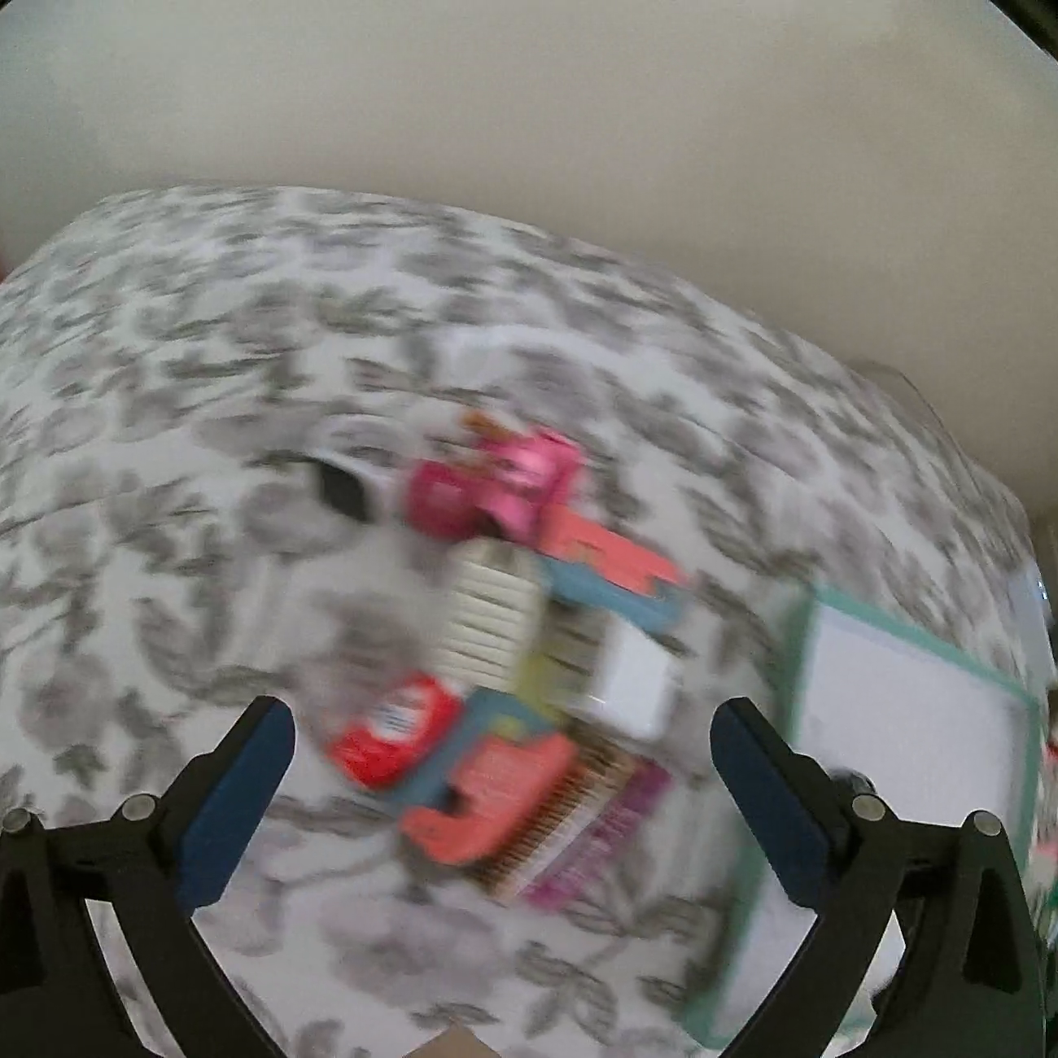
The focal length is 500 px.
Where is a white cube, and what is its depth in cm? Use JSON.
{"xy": [636, 679], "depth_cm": 18.8}
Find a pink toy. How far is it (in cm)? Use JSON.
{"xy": [501, 483], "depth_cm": 18.9}
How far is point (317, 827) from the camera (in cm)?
17.7
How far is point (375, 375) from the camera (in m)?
0.275
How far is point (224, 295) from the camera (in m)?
0.301
